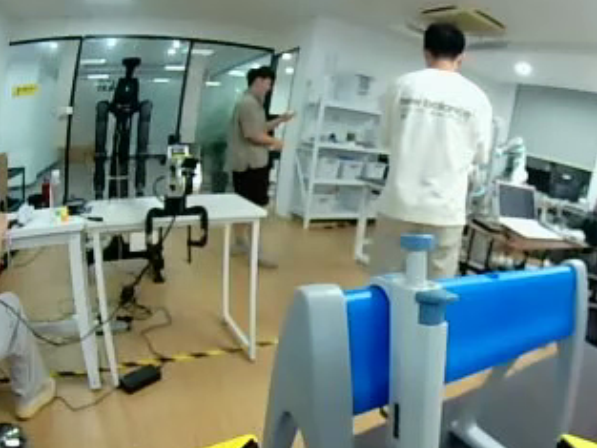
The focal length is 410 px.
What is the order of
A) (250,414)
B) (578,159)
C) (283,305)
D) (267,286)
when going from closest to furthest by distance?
(250,414)
(283,305)
(267,286)
(578,159)

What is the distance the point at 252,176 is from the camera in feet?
10.858

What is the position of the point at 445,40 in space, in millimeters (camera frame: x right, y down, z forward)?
(531, -758, 1438)

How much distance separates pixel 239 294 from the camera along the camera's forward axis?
8.980 feet

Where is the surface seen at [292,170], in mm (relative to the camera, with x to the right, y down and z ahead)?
(-85, -654, 4979)

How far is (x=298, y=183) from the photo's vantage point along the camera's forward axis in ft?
16.163

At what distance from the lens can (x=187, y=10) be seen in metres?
4.665

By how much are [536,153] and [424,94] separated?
5.048 meters

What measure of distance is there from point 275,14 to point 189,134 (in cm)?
195.8

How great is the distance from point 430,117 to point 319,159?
10.658ft

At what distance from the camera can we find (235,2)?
171.79 inches

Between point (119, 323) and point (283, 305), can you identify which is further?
point (283, 305)

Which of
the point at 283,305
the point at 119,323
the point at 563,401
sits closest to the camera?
the point at 563,401

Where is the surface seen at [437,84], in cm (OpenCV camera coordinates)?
(50.6, -56.0, 145.6)

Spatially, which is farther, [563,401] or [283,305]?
[283,305]

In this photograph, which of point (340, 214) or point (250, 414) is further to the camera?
point (340, 214)

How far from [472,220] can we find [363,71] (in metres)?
3.243

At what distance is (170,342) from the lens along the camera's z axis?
206.1 centimetres

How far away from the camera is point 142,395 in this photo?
5.233 feet

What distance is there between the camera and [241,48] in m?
5.443

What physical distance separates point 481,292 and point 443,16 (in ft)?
14.049

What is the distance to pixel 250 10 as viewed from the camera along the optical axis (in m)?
4.617

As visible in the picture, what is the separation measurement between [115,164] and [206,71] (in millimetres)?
3132
